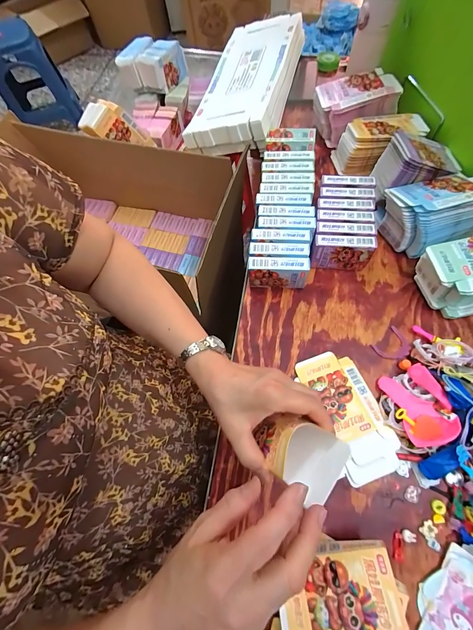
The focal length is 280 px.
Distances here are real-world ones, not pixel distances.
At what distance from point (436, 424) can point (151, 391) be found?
369mm

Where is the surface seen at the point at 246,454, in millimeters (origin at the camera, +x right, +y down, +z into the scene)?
(10, 133, 273)

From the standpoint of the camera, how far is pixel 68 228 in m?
0.255

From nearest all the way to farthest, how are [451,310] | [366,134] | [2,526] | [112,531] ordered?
[2,526] → [112,531] → [451,310] → [366,134]

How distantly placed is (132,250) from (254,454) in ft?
0.838

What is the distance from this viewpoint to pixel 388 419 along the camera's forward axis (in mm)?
375

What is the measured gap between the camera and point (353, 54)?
59.4 centimetres

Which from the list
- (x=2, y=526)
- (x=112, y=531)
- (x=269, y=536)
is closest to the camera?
(x=2, y=526)

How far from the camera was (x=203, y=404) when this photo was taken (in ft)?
1.449

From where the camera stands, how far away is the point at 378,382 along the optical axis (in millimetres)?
404

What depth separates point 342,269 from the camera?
48.3cm

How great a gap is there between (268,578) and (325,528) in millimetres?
197

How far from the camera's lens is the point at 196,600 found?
0.196 meters

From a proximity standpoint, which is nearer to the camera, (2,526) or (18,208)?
(2,526)

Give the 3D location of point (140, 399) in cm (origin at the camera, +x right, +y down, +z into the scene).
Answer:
(-11.3, 10.0, 34.0)

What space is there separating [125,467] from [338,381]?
0.959 feet

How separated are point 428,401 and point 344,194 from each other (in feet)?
1.111

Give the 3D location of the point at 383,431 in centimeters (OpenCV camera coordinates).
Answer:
(19.5, 15.4, 37.2)

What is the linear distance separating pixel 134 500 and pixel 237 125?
63.2cm

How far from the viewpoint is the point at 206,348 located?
30.8 cm

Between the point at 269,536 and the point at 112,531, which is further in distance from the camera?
the point at 112,531

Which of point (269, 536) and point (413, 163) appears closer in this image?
point (269, 536)

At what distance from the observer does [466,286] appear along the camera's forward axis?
38.9 centimetres
